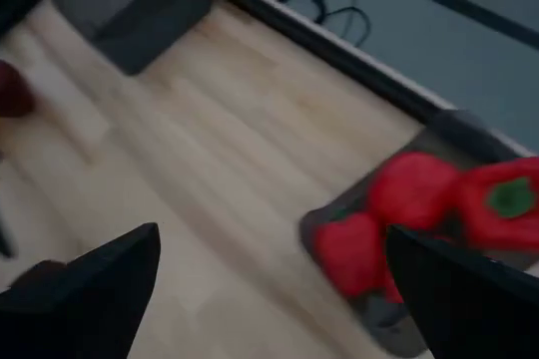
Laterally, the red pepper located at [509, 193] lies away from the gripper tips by 17.8 centimetres to the right.
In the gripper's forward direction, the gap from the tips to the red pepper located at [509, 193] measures 11.6 centimetres.
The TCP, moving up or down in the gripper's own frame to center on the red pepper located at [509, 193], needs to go 3.3 centimetres down.
